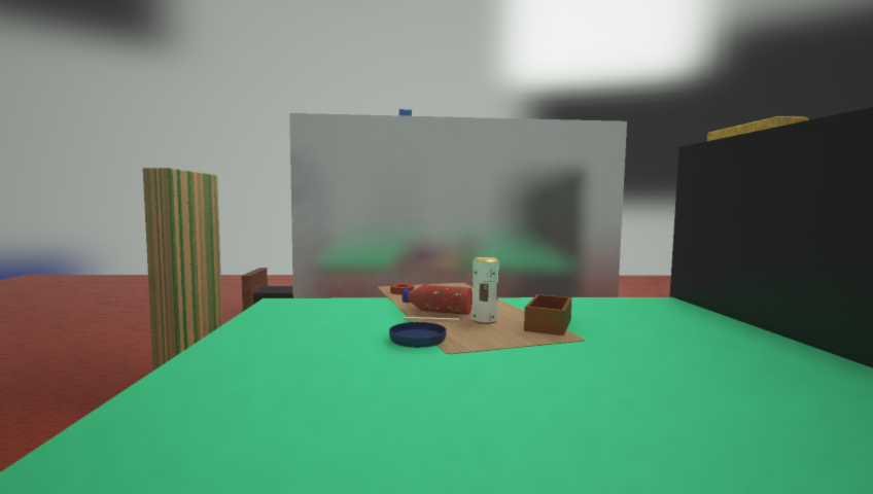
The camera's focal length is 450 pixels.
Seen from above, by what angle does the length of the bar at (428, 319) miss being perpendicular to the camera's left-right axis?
about 85 degrees
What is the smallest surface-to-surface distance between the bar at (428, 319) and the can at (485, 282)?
about 2.8 centimeters
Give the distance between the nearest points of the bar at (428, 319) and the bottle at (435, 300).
about 3.7 centimeters
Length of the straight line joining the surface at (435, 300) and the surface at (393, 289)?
about 25.3 centimeters
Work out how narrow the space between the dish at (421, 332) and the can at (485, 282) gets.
about 11.1 centimeters
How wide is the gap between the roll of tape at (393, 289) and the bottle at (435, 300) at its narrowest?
about 14.9 centimeters
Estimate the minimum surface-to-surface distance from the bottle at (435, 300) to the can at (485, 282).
about 2.0 centimeters
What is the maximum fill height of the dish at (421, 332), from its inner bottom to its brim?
about 1.4 centimeters
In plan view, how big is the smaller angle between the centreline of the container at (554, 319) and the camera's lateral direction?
about 68 degrees
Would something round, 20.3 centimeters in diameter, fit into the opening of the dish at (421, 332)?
no
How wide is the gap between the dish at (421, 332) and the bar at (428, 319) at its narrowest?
about 7.8 centimeters
